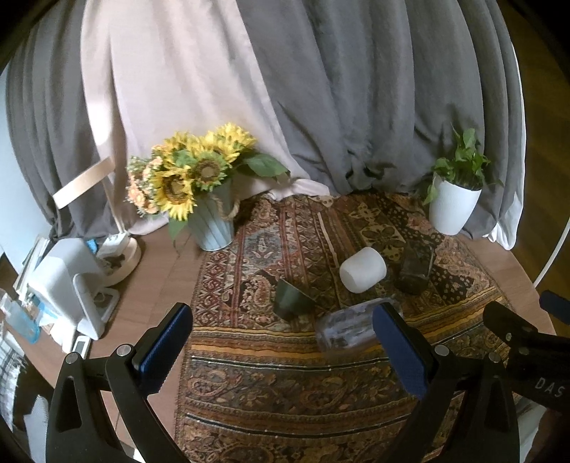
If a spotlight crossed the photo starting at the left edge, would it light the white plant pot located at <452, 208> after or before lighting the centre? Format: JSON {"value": "after"}
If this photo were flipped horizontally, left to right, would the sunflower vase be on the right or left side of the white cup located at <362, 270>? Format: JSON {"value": "right"}
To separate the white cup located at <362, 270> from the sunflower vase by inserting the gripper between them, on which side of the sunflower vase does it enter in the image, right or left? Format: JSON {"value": "right"}
